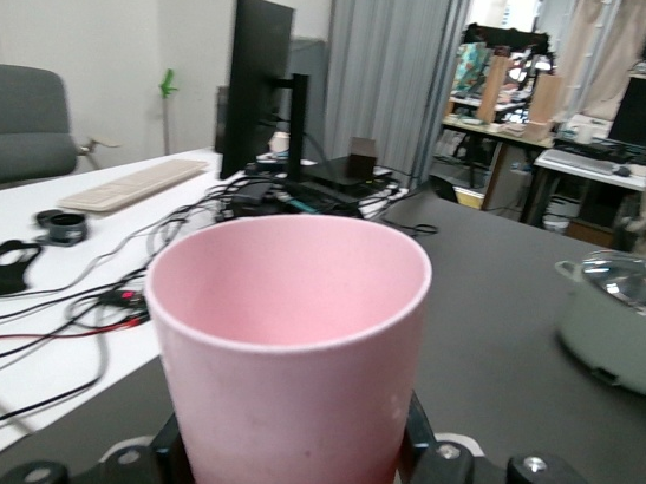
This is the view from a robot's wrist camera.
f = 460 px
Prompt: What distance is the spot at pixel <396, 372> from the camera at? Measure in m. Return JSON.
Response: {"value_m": 0.095}

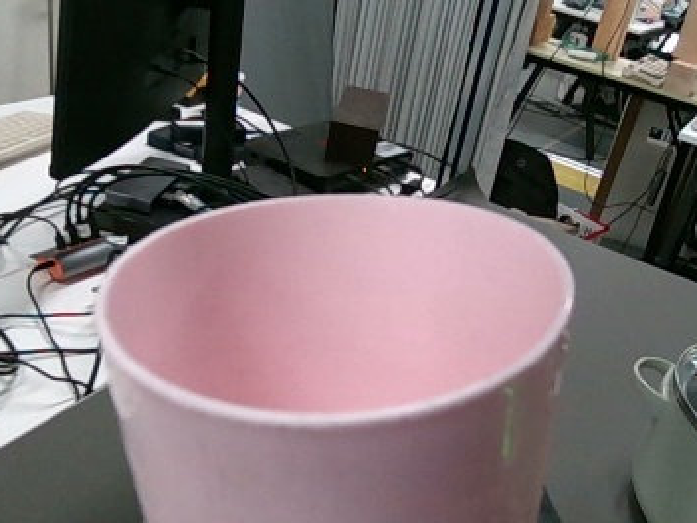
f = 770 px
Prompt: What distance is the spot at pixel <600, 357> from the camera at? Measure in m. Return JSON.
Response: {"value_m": 0.946}

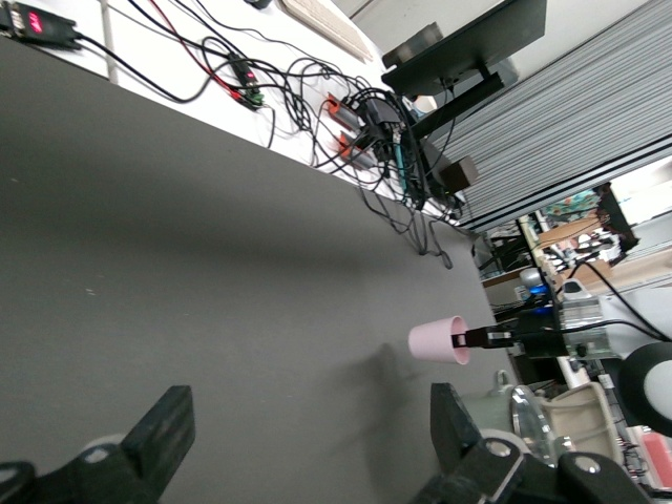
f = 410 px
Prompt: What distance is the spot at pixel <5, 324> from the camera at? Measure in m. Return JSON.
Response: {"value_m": 0.299}

